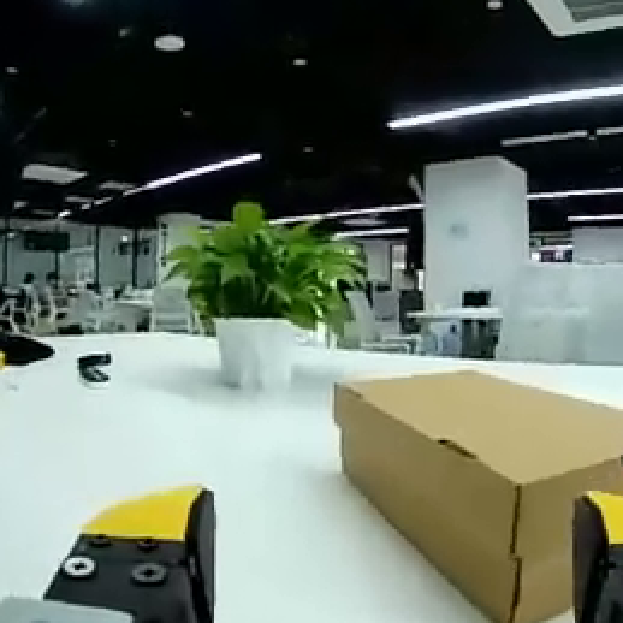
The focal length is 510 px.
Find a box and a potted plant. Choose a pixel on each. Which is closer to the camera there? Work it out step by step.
Box: pixel (472, 463), depth: about 24.9 cm
Potted plant: pixel (258, 277), depth: about 85.0 cm
Compare the depths: 24.9 < 85.0
Closer to the camera: box
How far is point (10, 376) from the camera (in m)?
0.81
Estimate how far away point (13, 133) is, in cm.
411.3
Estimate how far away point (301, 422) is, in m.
0.67
